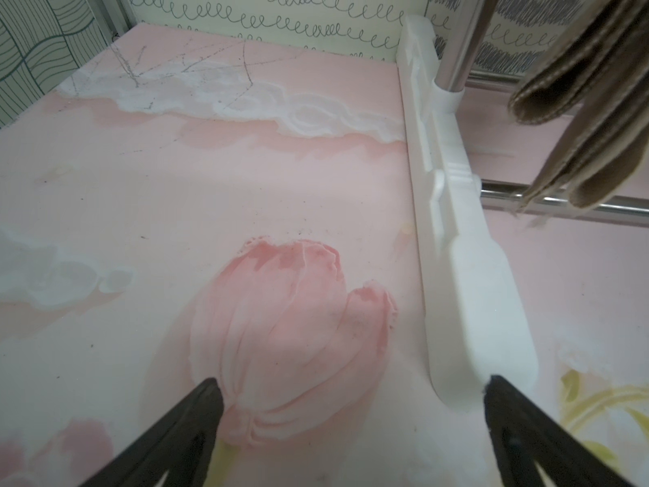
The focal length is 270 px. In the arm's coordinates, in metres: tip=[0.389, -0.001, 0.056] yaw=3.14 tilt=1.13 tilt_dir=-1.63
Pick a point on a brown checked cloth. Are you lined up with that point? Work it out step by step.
Brown checked cloth: pixel (630, 59)
Spot straight below the gripper: (343, 411)
Offset right in the image ≈ 0.092 m
Offset up in the image ≈ 0.087 m
Image right, in the arm's axes = (cos(yaw), sin(yaw)) = (cos(3.14), sin(3.14)) = (-1.000, 0.002)
Image up, in the arm's axes = (-sin(yaw), cos(yaw)) = (-0.002, -1.000)
Move = offset right × image right + offset up × image up = 0.092 × (-1.000, 0.002) + 0.087 × (-0.002, -1.000) = (-0.092, -0.087) m
Target = tip + move = (0.389, -0.001) + (-0.092, -0.087) = (0.297, -0.088) m
Distance to move = √((-0.092)² + (-0.087)²) = 0.127 m
Lined up (within 0.02 m)? 0.127 ≥ 0.02, so no
